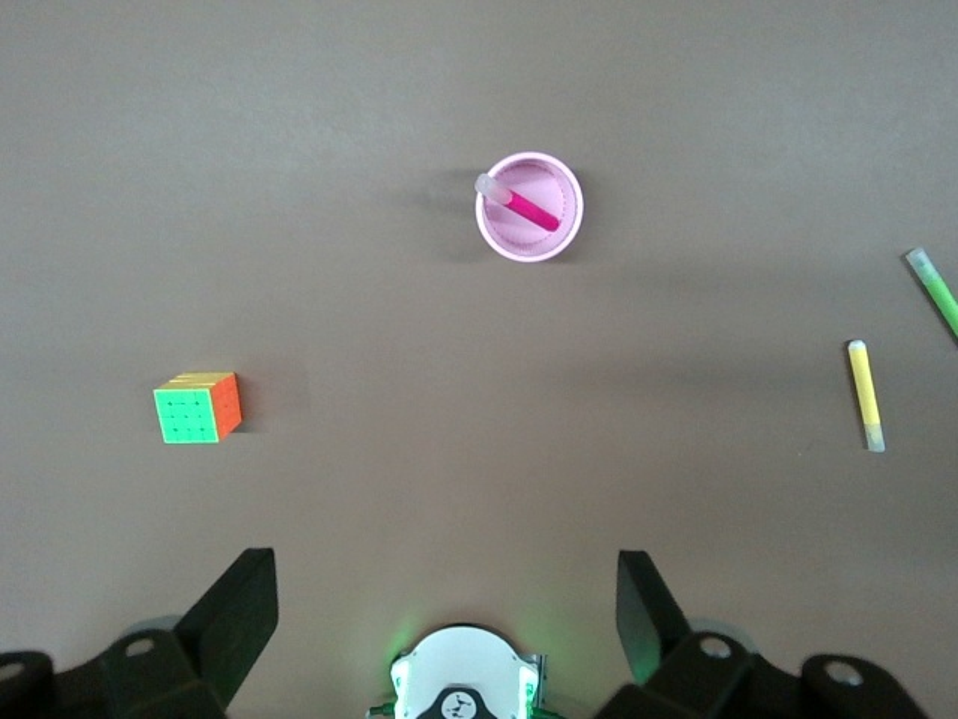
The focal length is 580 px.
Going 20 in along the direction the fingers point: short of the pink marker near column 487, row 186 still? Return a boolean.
False
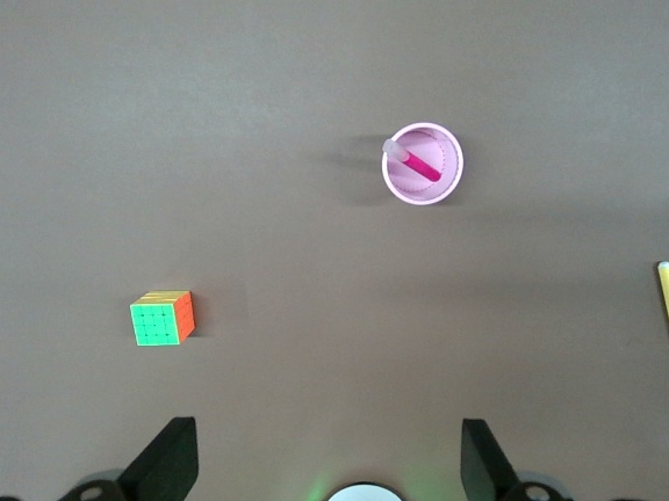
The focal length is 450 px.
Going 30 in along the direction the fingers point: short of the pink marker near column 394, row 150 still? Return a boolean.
False
